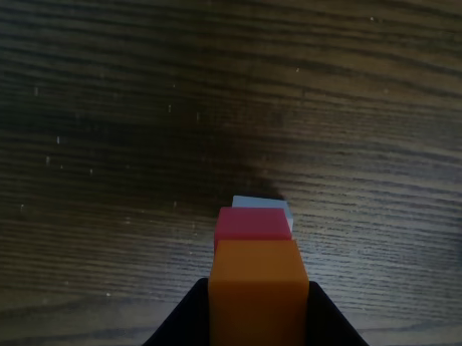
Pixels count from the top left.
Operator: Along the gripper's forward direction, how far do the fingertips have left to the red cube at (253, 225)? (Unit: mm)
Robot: 23 mm
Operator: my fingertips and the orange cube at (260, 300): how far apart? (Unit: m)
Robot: 0.017 m
